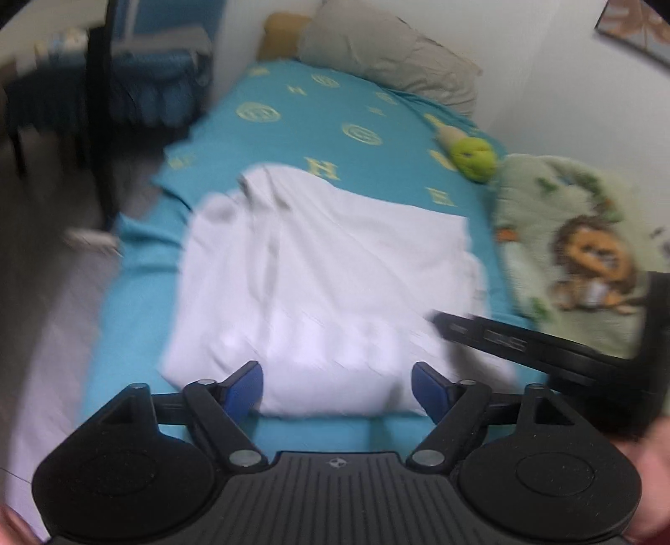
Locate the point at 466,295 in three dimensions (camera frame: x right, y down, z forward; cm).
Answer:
(12.9, 0.2, 29.8)

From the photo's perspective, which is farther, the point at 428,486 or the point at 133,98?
the point at 133,98

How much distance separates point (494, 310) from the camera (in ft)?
1.11

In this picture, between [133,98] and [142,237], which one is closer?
[142,237]

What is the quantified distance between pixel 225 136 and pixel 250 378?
1.387 feet

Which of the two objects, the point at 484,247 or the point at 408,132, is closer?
the point at 484,247

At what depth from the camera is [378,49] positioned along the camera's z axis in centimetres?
80.0

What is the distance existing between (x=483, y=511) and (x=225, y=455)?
5.5cm

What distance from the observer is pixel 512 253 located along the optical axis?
42.2cm

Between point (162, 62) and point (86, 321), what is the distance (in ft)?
2.29

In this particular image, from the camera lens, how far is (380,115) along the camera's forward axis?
2.219 feet

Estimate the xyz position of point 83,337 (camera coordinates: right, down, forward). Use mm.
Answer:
(-561, 97, 513)

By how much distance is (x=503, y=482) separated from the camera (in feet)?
0.16

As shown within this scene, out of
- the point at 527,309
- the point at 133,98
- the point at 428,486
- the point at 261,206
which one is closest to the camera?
the point at 428,486

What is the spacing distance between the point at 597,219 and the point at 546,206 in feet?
0.33

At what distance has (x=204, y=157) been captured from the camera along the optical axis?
368mm

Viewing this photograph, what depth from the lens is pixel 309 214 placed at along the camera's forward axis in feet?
0.81

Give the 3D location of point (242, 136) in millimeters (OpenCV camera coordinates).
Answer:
(-147, -240, 420)

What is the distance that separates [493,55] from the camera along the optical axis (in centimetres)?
94.7

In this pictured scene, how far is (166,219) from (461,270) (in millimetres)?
312

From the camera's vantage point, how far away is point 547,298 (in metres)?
0.36

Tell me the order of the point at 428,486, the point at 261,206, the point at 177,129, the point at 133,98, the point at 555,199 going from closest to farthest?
the point at 428,486 → the point at 261,206 → the point at 555,199 → the point at 133,98 → the point at 177,129

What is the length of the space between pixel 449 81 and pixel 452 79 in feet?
0.07
